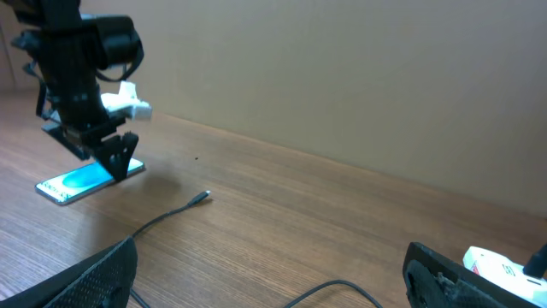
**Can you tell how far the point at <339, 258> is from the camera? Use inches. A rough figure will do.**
14

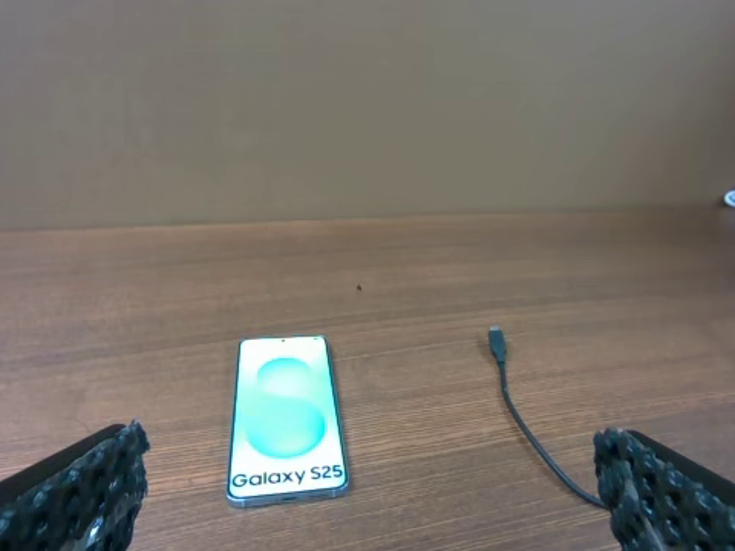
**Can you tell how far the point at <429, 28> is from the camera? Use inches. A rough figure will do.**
22

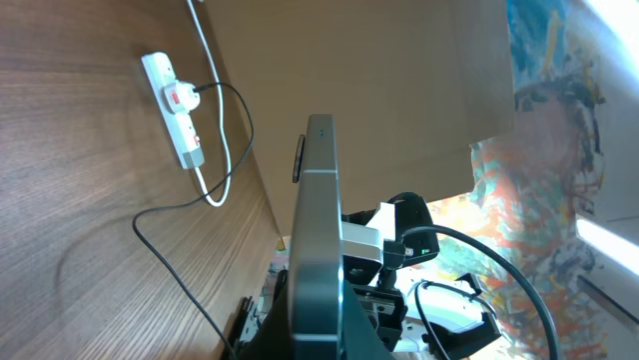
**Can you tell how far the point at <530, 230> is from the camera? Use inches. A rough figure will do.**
102

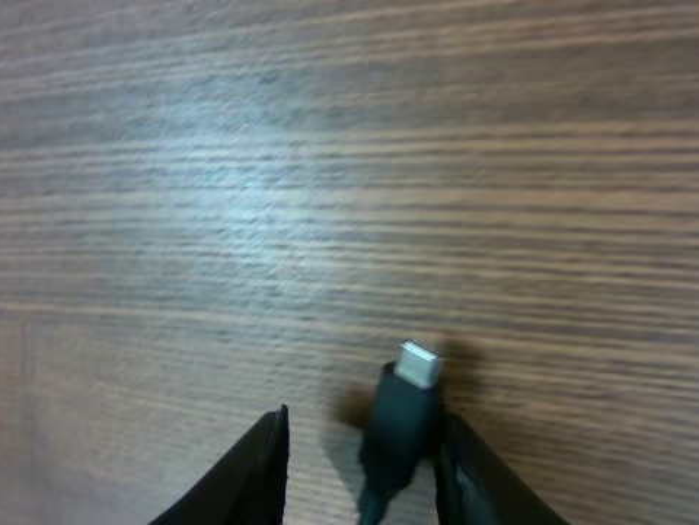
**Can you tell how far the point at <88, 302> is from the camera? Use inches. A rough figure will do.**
5

